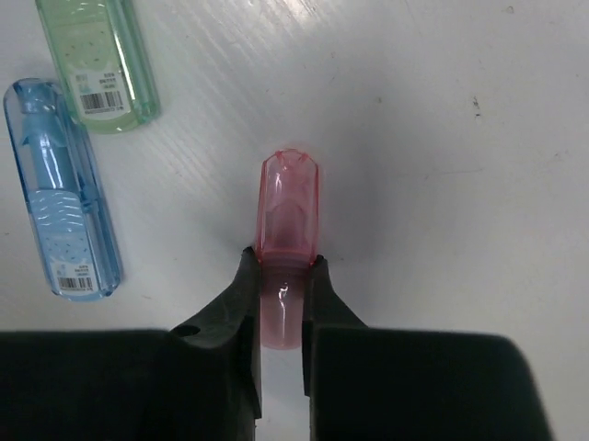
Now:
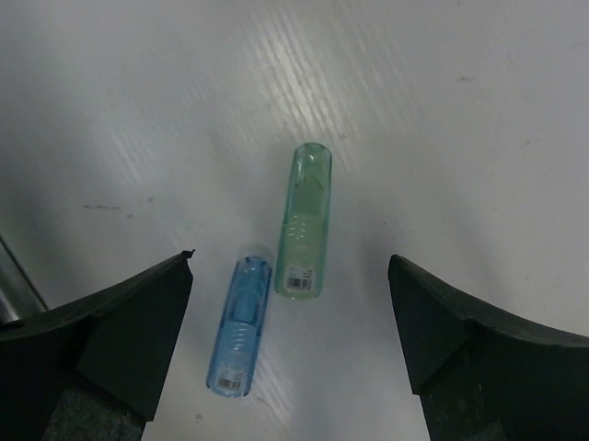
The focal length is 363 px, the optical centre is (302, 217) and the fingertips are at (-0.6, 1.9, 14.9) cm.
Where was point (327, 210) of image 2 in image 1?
out of view
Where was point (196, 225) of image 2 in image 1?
out of view
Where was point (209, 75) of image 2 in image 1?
out of view
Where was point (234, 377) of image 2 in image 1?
[76, 272]
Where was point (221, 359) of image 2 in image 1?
[48, 252]
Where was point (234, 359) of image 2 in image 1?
[64, 248]
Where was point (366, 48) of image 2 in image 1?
out of view
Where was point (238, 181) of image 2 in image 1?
out of view
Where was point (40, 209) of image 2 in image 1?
out of view
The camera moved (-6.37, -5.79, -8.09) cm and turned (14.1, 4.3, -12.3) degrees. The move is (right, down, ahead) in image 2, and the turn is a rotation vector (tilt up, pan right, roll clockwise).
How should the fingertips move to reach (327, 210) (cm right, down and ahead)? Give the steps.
In image 1: out of view, so can't triangulate
Depth ≈ 19.8 cm
Right of the camera = (x - centre x) * depth / focal length = (327 - 302) * 19.8 / 363 = 1.4 cm
Down from the camera = (y - centre y) * depth / focal length = (210 - 217) * 19.8 / 363 = -0.4 cm
Offset = (right, down, depth) - fingertips = (1.4, -0.4, 19.8) - (-0.6, 1.9, 14.9) = (2.0, -2.3, 4.9) cm
If I closed now, would that point be between the fingertips? no
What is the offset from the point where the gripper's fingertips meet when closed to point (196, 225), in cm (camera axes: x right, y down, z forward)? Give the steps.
In image 1: out of view, so can't triangulate
Depth ≈ 20.4 cm
Right of the camera = (x - centre x) * depth / focal length = (196 - 302) * 20.4 / 363 = -6.0 cm
Down from the camera = (y - centre y) * depth / focal length = (225 - 217) * 20.4 / 363 = 0.4 cm
Offset = (right, down, depth) - fingertips = (-6.0, 0.4, 20.4) - (-0.6, 1.9, 14.9) = (-5.4, -1.5, 5.5) cm
If I closed now, would that point be between the fingertips? no
